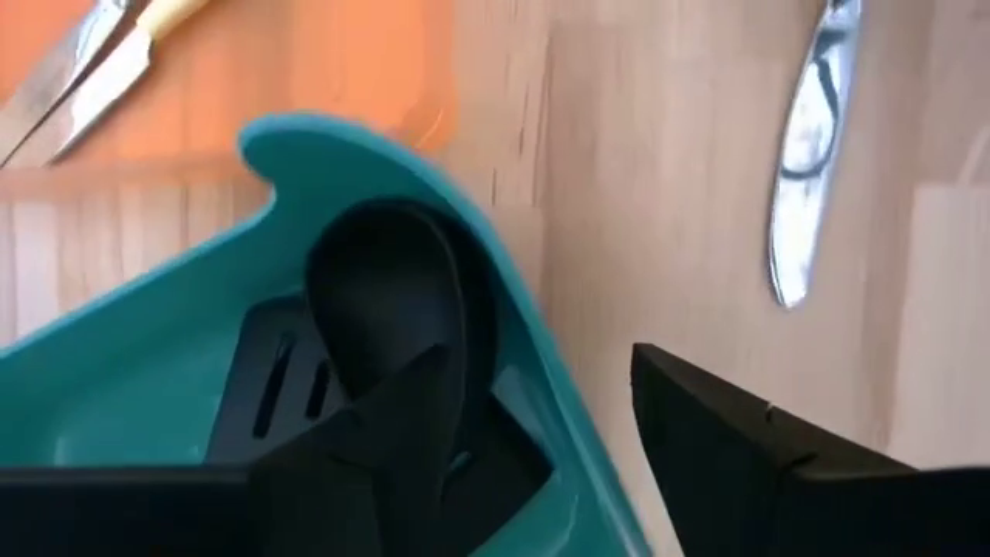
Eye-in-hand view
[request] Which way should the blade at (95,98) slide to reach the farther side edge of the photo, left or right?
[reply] Right
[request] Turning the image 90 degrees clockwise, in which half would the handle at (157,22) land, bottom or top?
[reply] Top
